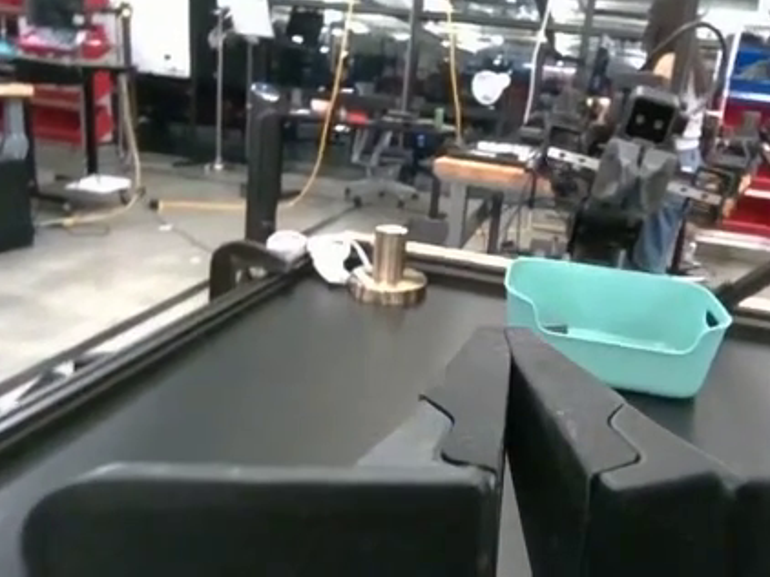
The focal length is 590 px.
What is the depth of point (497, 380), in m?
0.081
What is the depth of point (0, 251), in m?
3.336
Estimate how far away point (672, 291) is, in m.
0.713
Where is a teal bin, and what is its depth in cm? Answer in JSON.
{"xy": [619, 325], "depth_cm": 73.5}
